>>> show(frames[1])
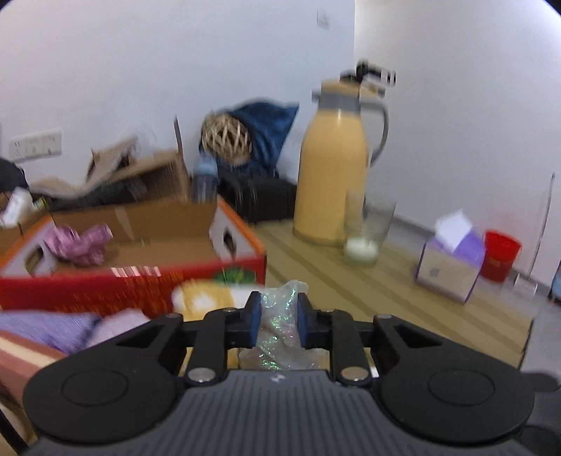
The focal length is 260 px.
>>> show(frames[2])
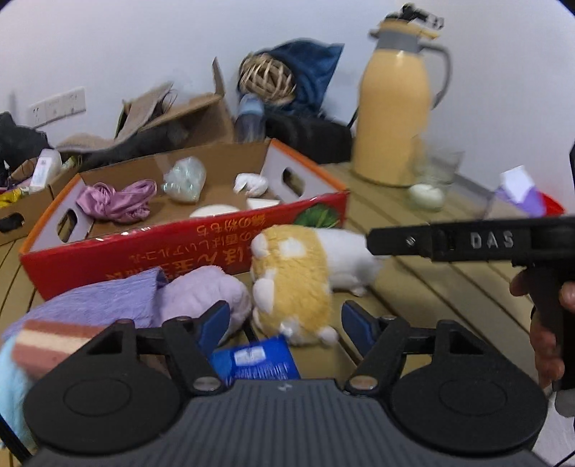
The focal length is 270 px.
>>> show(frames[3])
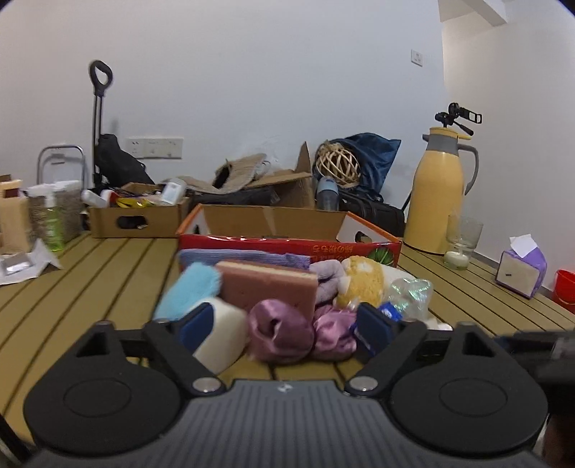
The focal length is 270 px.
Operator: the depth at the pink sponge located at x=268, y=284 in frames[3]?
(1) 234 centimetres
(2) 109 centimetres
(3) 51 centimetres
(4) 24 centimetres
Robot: (4) 24 centimetres
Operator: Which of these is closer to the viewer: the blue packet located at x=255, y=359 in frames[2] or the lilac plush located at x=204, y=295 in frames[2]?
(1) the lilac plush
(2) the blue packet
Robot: (2) the blue packet
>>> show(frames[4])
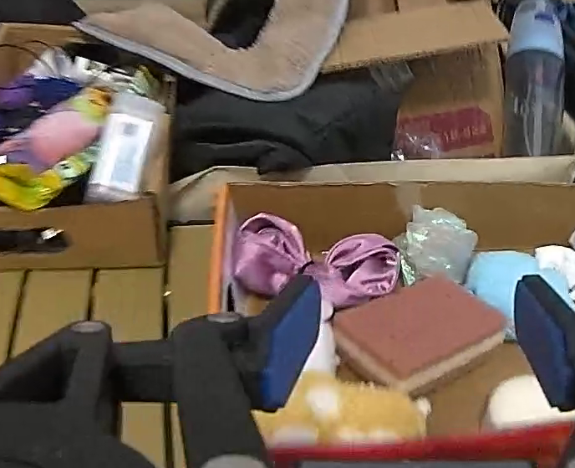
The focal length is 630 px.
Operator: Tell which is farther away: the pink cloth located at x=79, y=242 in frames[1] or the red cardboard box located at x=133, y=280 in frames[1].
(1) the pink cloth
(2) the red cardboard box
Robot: (1) the pink cloth
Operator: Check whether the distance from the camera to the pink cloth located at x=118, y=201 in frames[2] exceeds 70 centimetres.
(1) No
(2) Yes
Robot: (1) No
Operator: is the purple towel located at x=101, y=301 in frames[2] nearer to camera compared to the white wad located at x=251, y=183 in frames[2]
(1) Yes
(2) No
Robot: (1) Yes
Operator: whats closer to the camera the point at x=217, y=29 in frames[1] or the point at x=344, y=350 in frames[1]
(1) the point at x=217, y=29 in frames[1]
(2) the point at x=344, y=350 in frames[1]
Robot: (2) the point at x=344, y=350 in frames[1]
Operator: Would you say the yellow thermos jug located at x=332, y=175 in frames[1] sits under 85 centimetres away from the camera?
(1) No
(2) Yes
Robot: (2) Yes
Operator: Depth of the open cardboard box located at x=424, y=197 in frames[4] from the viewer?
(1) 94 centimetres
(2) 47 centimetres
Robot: (2) 47 centimetres
